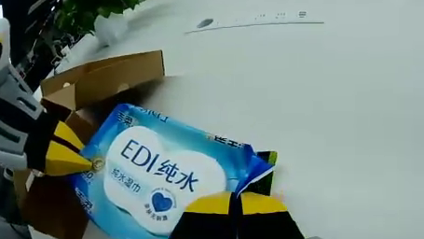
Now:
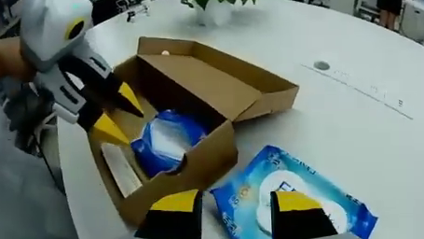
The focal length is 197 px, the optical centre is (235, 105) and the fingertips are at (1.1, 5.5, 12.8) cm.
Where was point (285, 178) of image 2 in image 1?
[133, 136]
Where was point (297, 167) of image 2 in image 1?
[149, 119]
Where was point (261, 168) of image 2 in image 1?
[113, 133]
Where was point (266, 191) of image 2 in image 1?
[112, 157]
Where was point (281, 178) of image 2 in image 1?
[129, 137]
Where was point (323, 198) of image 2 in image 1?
[182, 149]
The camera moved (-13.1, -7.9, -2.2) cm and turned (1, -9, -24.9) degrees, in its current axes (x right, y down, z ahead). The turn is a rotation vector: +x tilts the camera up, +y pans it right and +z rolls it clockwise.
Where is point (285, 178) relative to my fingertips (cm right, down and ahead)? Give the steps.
Same point in image 1: (133, 136)
Lens distortion: too large to triangulate
Depth: about 20.8 cm
Right of the camera: about 5.7 cm
Down from the camera: about 8.3 cm
From the fingertips = (right, down, depth) - fingertips = (5.7, 8.3, 20.8) - (1.1, 5.5, 12.8) = (4.6, 2.8, 8.0) cm
Between the fingers? no
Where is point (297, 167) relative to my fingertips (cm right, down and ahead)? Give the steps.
Same point in image 1: (149, 119)
Lens distortion: too large to triangulate
Depth: about 21.6 cm
Right of the camera: about 7.3 cm
Down from the camera: about 7.3 cm
From the fingertips = (right, down, depth) - fingertips = (7.3, 7.3, 21.6) - (1.1, 5.5, 12.8) = (6.2, 1.8, 8.8) cm
Between the fingers? no
